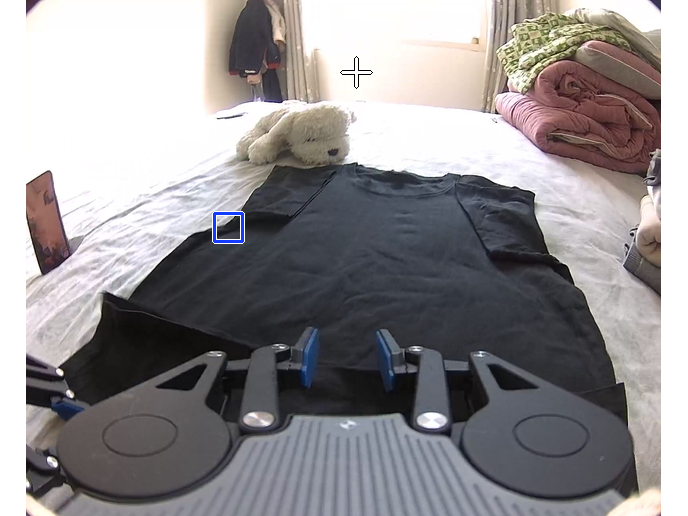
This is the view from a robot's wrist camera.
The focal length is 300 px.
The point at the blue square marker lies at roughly 34.2 centimeters from the camera.
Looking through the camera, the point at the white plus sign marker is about 215.0 centimeters away.
